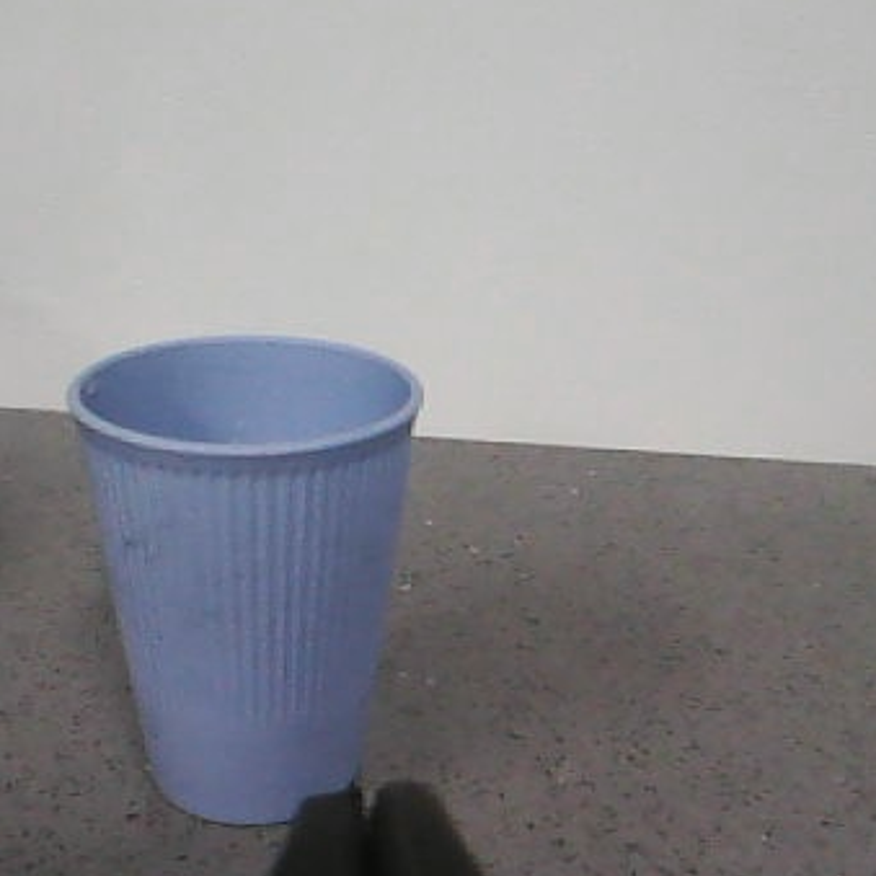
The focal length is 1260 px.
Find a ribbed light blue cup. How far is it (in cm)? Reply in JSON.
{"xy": [246, 456], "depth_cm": 25.5}
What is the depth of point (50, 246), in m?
0.555
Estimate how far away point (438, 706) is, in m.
0.369
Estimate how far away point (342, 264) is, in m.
0.544
